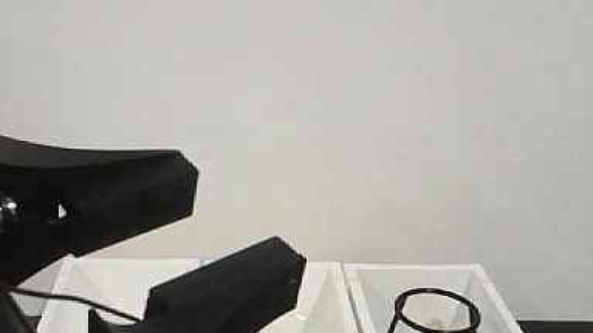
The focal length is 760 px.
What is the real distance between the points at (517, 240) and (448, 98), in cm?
20.6
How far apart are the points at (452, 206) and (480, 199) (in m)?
0.033
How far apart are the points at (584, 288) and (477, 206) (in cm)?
18.4
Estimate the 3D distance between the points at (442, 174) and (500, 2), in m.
0.195
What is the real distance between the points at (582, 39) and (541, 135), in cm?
11.1
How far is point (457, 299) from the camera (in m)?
0.859
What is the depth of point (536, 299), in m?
0.949
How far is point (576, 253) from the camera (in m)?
0.926
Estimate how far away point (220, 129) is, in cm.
86.4
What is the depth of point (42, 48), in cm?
82.5
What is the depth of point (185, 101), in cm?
85.1
